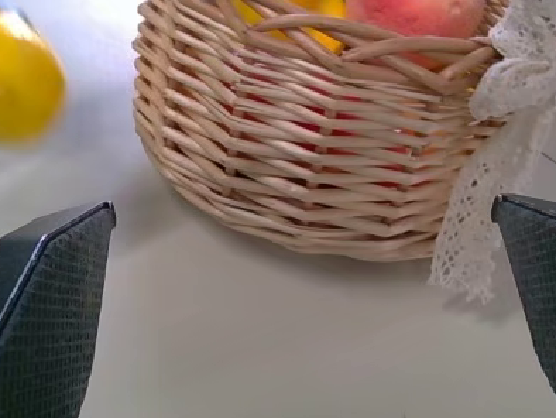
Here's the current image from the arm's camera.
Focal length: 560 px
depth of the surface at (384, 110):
192 millimeters
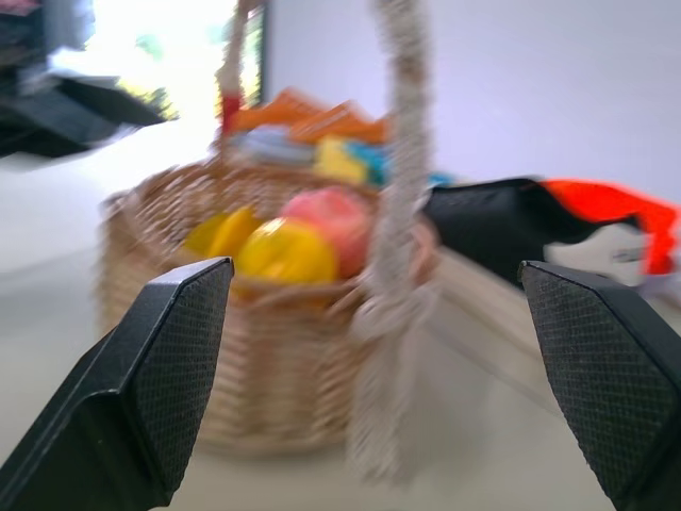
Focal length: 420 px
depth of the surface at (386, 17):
144 millimeters
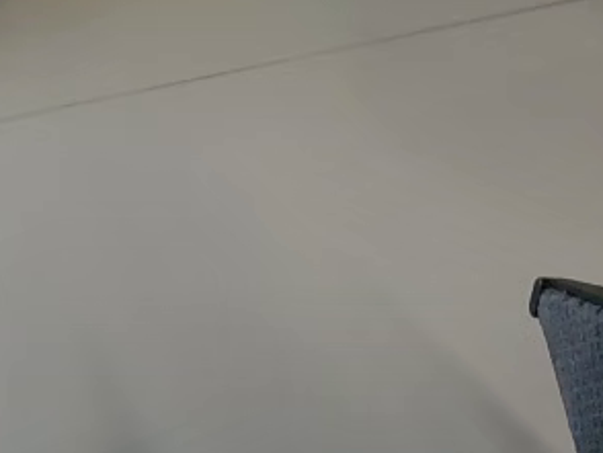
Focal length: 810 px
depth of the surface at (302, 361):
174 millimeters
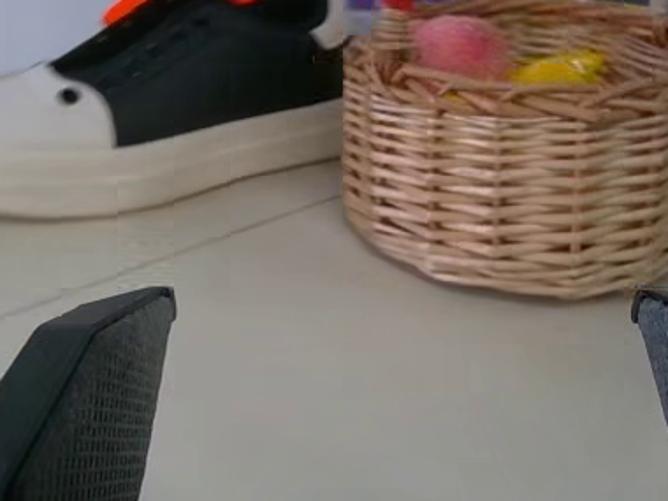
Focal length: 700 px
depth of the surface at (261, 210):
397 millimeters
